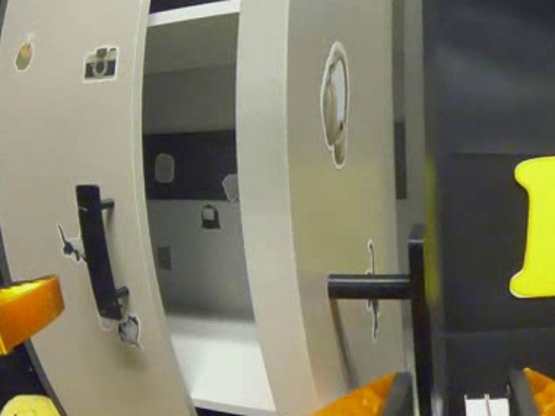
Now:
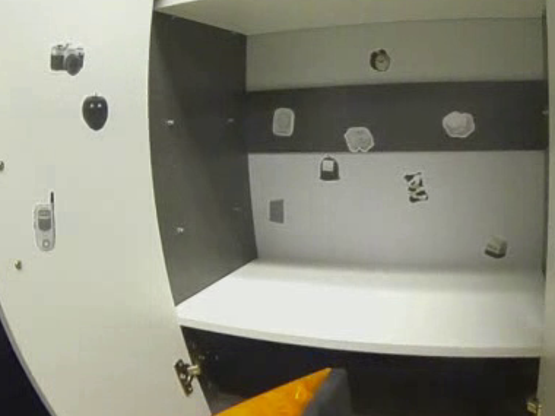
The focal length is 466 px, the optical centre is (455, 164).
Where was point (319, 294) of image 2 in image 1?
[192, 347]
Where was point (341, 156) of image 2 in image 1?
[219, 204]
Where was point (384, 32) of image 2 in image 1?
hidden
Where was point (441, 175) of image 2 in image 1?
hidden
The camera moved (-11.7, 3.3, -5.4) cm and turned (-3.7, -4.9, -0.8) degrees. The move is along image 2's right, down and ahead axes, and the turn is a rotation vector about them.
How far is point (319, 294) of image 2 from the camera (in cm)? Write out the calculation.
In image 1: (192, 347)
Lens distortion: too large to triangulate
Estimated depth: about 59.9 cm
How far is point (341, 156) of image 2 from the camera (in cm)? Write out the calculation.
In image 1: (219, 204)
Lens distortion: too large to triangulate
Estimated depth: about 71.0 cm
